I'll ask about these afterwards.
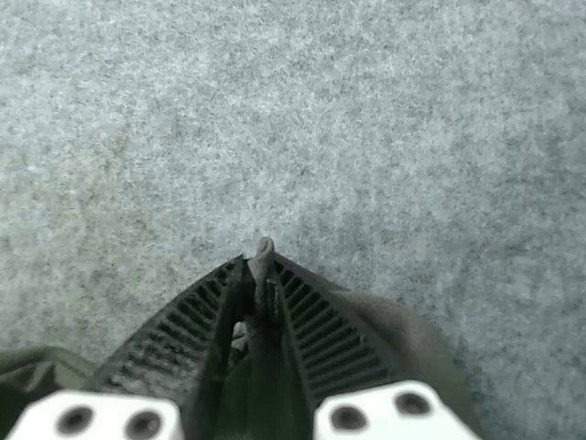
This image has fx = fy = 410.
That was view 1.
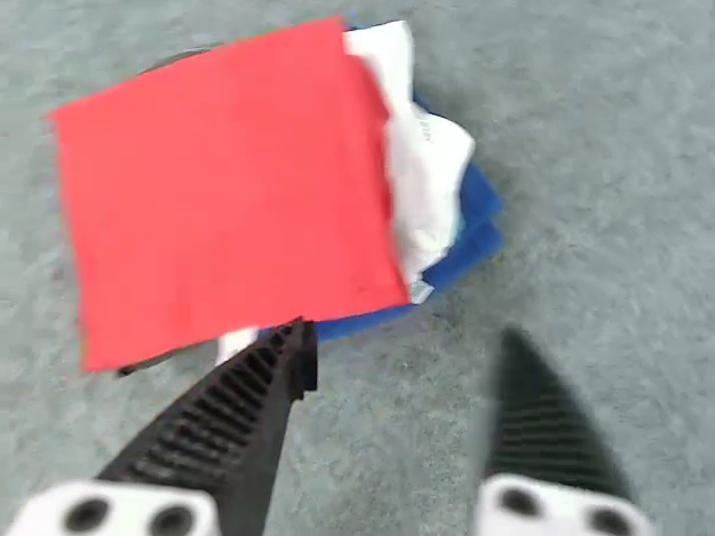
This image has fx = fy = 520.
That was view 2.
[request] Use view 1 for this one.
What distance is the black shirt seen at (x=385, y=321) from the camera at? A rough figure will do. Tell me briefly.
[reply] 5 in.
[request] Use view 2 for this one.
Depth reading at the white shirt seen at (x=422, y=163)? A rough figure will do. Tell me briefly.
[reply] I'd say 10 in.
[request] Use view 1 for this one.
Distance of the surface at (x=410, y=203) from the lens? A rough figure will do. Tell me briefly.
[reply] Looks like 5 in.
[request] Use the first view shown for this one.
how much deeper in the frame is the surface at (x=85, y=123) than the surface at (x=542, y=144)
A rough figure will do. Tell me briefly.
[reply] 1 in farther.
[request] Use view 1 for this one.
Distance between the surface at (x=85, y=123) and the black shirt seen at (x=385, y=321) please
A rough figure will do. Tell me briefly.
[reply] Around 5 in, point to point.
